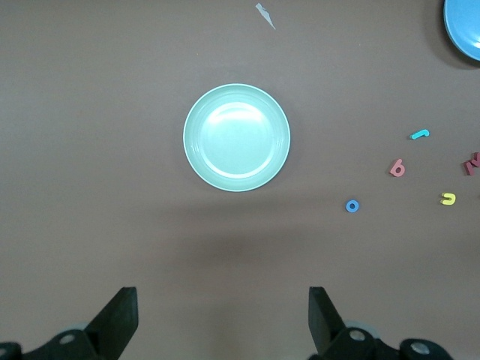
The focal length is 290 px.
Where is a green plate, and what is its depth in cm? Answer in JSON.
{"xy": [236, 137], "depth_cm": 55.0}
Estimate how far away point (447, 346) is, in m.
0.626
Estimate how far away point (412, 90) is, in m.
0.543
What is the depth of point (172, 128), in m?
0.554
